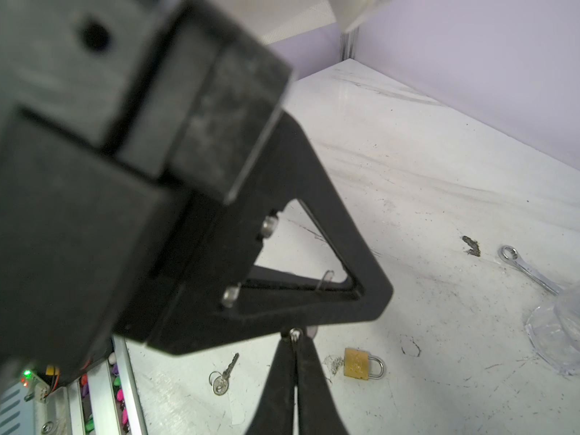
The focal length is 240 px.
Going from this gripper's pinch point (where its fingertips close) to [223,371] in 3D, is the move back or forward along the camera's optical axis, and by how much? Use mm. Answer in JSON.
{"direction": "forward", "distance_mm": 177}

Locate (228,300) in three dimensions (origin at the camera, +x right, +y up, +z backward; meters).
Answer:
(-0.017, -0.022, -0.069)

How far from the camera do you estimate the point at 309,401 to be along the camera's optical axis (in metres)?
0.07

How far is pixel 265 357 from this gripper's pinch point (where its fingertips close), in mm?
210

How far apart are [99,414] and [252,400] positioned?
158 mm

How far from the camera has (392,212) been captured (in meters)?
0.38

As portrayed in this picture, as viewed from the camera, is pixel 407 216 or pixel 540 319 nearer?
pixel 540 319

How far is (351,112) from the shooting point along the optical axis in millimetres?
541

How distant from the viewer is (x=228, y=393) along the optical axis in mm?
261

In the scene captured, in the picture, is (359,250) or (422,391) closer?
(359,250)

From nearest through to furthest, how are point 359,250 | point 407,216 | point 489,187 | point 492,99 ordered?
point 359,250 → point 407,216 → point 489,187 → point 492,99

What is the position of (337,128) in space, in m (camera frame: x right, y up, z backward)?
(0.100, 0.178, -0.511)

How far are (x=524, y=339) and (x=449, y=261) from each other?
0.10 meters

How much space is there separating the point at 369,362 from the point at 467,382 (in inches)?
3.94

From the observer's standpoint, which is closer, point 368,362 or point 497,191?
point 368,362

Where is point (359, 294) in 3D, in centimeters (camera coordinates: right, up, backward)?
(2.6, -2.7, -9.3)

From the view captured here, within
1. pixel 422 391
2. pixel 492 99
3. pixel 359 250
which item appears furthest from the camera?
pixel 492 99

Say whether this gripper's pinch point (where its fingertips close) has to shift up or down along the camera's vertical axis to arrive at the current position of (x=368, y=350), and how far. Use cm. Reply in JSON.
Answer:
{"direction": "down", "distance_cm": 9.2}

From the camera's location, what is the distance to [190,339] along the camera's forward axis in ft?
0.22

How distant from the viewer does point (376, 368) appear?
26.8cm

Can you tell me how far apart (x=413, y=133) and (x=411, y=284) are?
30.8 cm

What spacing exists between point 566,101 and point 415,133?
0.761 feet

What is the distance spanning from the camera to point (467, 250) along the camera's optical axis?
0.34 meters

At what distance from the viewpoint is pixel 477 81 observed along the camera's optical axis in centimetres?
49.4

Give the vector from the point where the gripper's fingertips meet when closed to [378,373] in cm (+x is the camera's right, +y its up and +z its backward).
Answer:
(9.5, -10.8, -17.0)

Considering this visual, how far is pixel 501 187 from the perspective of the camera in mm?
400

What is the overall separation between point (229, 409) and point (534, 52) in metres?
0.68
